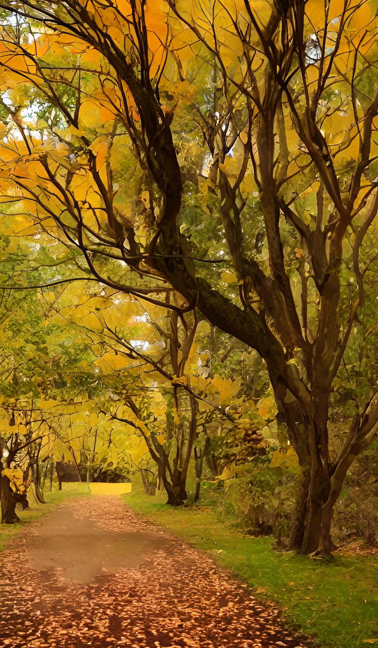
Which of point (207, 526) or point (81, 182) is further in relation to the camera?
point (207, 526)

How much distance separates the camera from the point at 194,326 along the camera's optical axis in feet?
29.8

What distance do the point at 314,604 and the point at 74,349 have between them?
6866mm

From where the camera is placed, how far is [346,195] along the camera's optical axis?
5.97 m

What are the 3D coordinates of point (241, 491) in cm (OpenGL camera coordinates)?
(72, -230, -814)

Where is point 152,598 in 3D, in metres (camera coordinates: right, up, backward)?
(-0.37, -2.83, -6.08)

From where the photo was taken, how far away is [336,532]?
30.5 feet

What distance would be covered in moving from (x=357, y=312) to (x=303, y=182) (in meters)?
2.16

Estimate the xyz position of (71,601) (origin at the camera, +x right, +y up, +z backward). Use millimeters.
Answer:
(-1184, -2798, -5939)

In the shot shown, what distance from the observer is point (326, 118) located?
5.66 meters

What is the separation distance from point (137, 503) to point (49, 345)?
30.9 feet

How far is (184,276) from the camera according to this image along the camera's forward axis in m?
5.29

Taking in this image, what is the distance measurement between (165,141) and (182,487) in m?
12.6

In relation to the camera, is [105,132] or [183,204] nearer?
[105,132]

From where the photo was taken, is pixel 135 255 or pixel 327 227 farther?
pixel 327 227

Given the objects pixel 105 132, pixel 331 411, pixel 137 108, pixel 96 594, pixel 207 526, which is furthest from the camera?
pixel 207 526

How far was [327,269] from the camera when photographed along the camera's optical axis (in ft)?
19.8

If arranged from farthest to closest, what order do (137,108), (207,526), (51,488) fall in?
1. (51,488)
2. (207,526)
3. (137,108)

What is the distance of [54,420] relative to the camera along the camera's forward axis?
568 inches

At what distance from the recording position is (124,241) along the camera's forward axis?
648cm

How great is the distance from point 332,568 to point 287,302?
9.71 feet

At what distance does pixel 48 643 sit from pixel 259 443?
13.5 ft

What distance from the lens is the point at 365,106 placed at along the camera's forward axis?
17.0 feet
